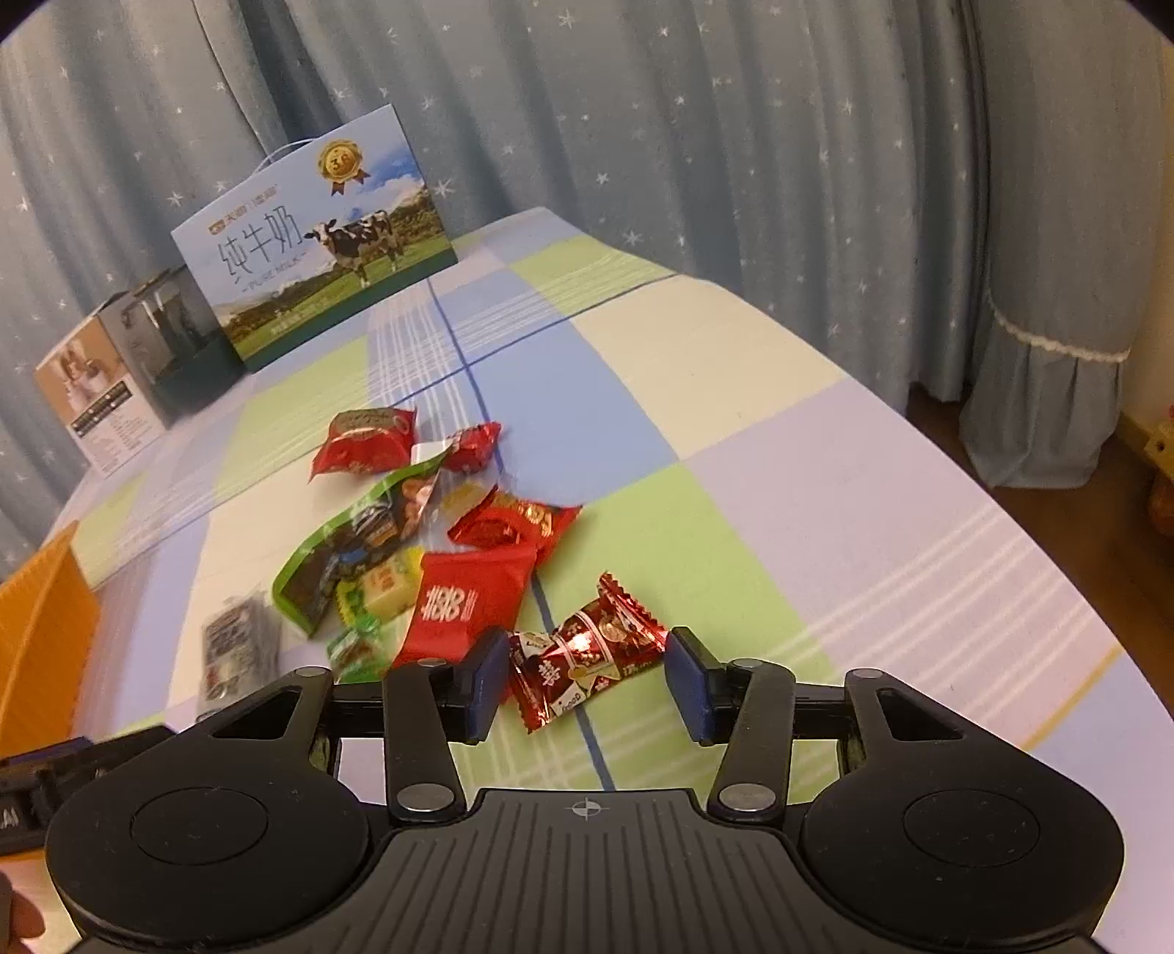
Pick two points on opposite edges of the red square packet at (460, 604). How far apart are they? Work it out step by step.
Physical span ≈ 3.6 cm
Edges: (419, 592), (515, 620)
Span in the image = √((515 − 419)² + (620 − 592)²) = 100 px
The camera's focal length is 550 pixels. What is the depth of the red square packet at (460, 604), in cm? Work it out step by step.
Distance = focal length × physical span ÷ span in the image = 550 × 3.6 ÷ 100 = 19.8 cm
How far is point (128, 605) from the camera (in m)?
0.298
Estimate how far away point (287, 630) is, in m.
0.235
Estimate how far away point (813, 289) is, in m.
0.996
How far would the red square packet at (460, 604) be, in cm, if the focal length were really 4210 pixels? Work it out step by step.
Distance = focal length × physical span ÷ span in the image = 4210 × 3.6 ÷ 100 = 151.6 cm
